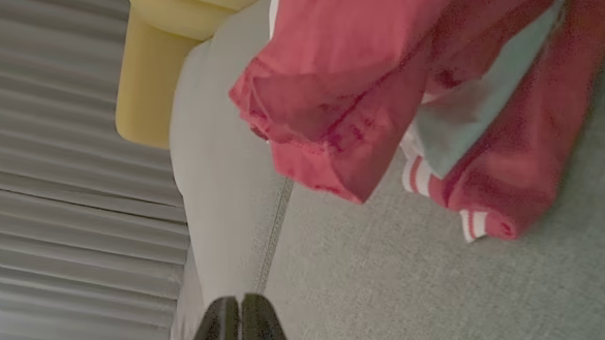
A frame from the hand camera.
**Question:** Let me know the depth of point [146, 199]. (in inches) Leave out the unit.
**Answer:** 143.8

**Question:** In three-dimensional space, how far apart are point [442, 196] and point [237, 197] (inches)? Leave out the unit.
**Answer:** 20.5

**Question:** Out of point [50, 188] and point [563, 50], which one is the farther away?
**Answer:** point [50, 188]

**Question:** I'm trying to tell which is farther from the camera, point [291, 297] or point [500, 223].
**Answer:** point [291, 297]

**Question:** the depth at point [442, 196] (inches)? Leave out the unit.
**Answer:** 7.2

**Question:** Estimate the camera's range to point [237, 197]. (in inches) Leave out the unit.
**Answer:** 27.0

